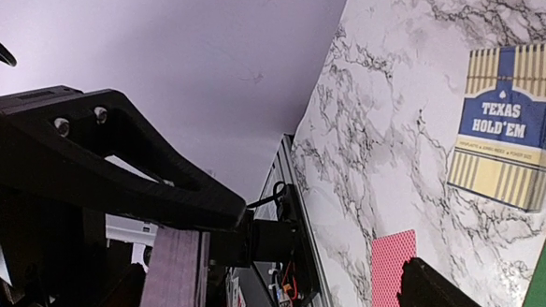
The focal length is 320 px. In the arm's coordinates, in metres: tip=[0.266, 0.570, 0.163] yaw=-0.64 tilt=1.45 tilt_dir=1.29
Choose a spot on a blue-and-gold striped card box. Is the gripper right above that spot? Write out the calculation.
Blue-and-gold striped card box: pixel (506, 143)
Spot straight below the gripper: (522, 268)
Error right in the picture ≈ 0.029 m (measured parallel to the ground, though from here the point appears left of the landing spot)
Error up in the picture ≈ 0.063 m
Picture right, in the arm's axes = (cos(yaw), sin(yaw)) = (cos(-0.64), sin(-0.64)) = (0.802, -0.597)
Picture up, in the arm's axes = (-sin(yaw), cos(yaw)) = (0.597, 0.802)
Move = error right × picture right + error up × picture up = 0.029 × (0.802, -0.597) + 0.063 × (0.597, 0.802) = (0.061, 0.033) m
Goal = tip + move = (0.266, 0.570) + (0.061, 0.033) = (0.327, 0.603) m
Length of the move = √(0.061² + 0.033²) = 0.069 m
Lined up (within 0.02 m)? 0.069 ≥ 0.02, so no
